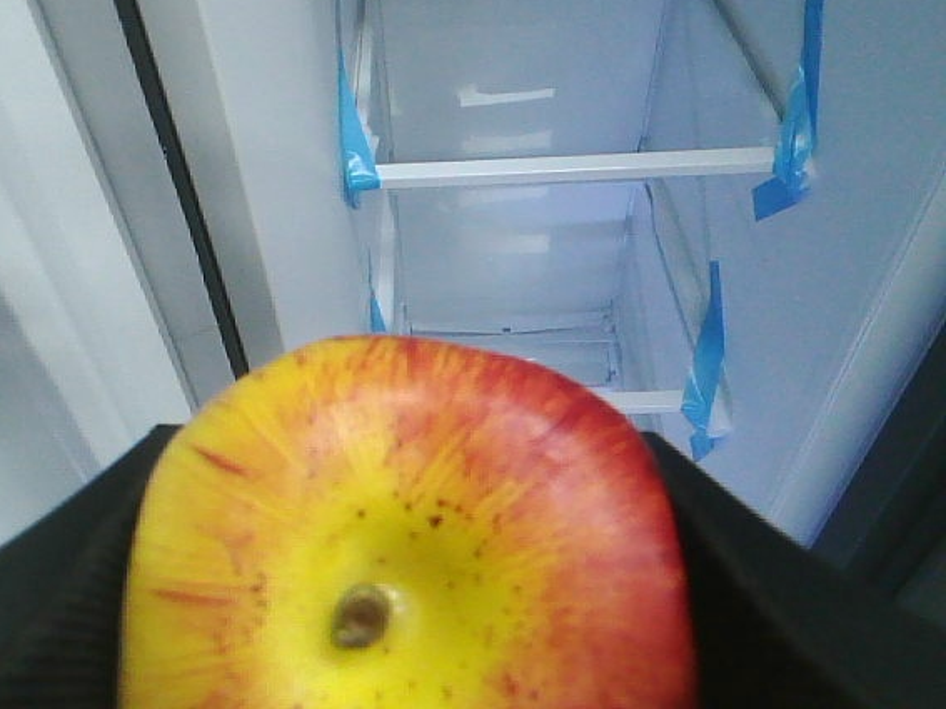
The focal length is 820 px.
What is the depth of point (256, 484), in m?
0.083
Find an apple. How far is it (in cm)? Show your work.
Location: (414, 511)
Edge pixels: (139, 522), (673, 522)
Size in pixels = 673 - 139 = 534 px
Real size ≈ 5.6 cm
Distance from the camera = focal length · real size / size in pixels = 820 · 5.6 / 534 = 8.6 cm
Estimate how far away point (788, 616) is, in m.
0.072
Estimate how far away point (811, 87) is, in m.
0.466
